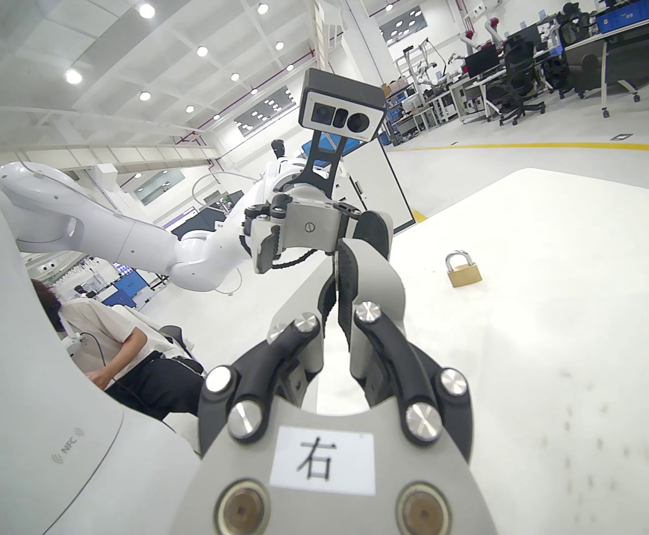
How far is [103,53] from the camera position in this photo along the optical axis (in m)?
2.576

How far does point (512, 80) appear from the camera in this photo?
325.2 cm

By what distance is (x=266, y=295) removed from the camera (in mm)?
2843

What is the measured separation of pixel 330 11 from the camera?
373.4cm

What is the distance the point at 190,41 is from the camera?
3383mm

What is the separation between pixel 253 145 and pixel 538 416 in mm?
6470

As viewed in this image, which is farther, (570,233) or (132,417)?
(570,233)

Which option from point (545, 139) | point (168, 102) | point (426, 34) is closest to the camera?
point (545, 139)

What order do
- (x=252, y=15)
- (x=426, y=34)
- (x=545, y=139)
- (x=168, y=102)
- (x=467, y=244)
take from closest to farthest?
(x=467, y=244)
(x=545, y=139)
(x=252, y=15)
(x=168, y=102)
(x=426, y=34)

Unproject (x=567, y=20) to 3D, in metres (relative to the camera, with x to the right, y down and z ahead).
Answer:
(2.853, -2.942, 2.611)

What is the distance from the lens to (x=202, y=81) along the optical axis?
449.1cm

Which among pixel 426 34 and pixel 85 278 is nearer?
pixel 85 278

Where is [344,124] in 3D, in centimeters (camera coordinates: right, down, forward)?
(0.9, -10.9, 19.7)

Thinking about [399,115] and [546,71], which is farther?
[399,115]

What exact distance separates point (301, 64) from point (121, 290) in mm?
6226

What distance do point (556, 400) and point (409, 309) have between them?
0.220m

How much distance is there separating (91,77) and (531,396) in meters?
4.875

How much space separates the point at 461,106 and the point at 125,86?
569.4cm

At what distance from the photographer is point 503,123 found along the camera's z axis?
3.640 metres

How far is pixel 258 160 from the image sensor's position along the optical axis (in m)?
5.732

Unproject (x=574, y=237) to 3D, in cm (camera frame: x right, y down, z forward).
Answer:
(34.8, -3.0, 34.2)

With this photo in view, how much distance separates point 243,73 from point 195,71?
1.191 metres

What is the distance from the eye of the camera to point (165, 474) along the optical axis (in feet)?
0.957
